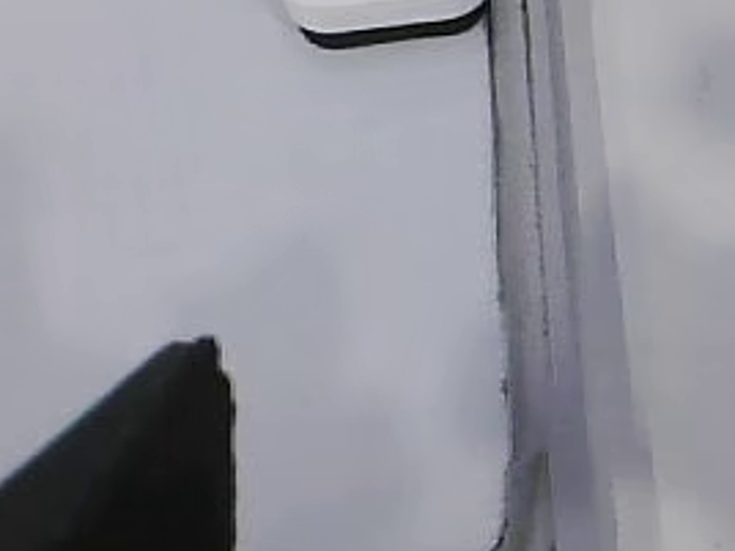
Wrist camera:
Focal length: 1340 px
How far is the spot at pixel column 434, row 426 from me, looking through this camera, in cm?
It's roughly 32.5 cm from the lens.
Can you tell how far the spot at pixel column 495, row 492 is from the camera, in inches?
12.4 in from the camera.
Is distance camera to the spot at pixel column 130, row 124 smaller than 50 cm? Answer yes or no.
Yes
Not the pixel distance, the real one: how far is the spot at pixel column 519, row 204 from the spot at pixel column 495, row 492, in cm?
About 7.9 cm.
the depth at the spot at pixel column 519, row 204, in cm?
Depth: 35.3 cm.
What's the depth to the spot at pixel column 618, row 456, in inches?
The spot at pixel column 618, row 456 sits about 12.8 in away.
